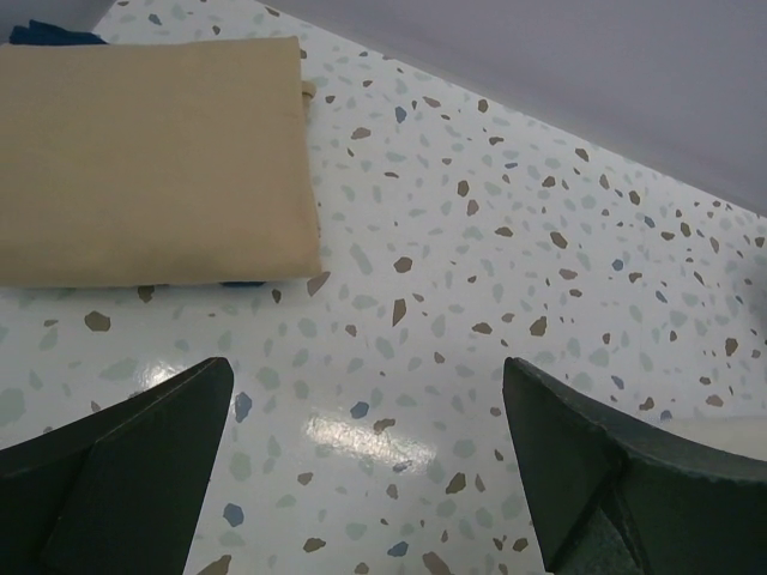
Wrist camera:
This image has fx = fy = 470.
**Question:** If the end effector travels 47 cm straight along where it's pointed, does it stop short of the large cream cloth t-shirt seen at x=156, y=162? Yes or no?
**Answer:** No.

**Question:** The large cream cloth t-shirt left of the gripper? Yes or no?
**Answer:** Yes.

